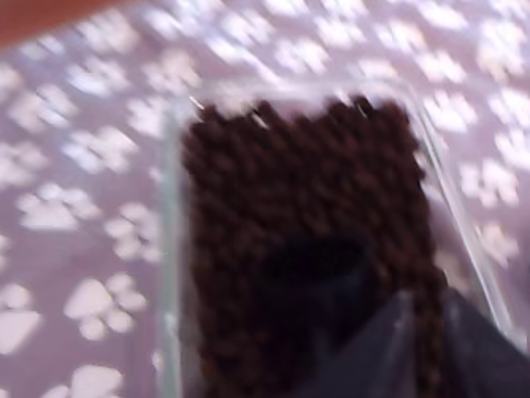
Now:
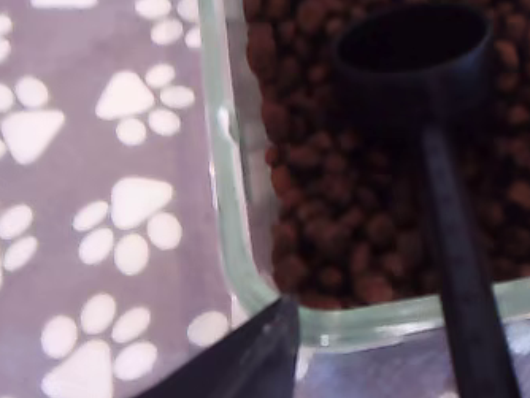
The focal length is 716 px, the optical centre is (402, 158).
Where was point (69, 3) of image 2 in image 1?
[52, 225]
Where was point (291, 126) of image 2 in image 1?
[219, 324]
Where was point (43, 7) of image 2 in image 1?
[31, 228]
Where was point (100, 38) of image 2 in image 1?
[75, 253]
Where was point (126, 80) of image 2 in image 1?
[90, 286]
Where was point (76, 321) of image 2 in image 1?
out of view
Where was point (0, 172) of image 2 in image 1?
out of view
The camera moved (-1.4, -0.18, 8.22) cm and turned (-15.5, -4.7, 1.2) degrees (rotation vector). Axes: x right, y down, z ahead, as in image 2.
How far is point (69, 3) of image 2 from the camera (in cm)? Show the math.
Match in image 1: (52, 225)
Lens distortion: small
Corrected for the turn = (52, 225) rotated by (15.5, 4.7, -1.2) degrees = (119, 37)
Shift in x = 119 - 69 = 50 px
Pixels from centre = 119 - 402 = -283 px
Depth = (focal length * move right - pixels from centre * move ahead) / shift = (716 * (-1.4) - (-283) * 8.22) / 50 = (-1002.4 - (-2326.26)) / 50 = 1323.86 / 50 = 26.5 cm
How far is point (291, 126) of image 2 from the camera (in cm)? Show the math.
Match in image 1: (219, 324)
Lens distortion: small
Corrected for the turn = (219, 324) rotated by (15.5, 4.7, -1.2) degrees = (286, 129)
Shift in x = 286 - 291 = -5 px, too small to triangulate
Estimated depth ≈ 20.0 cm
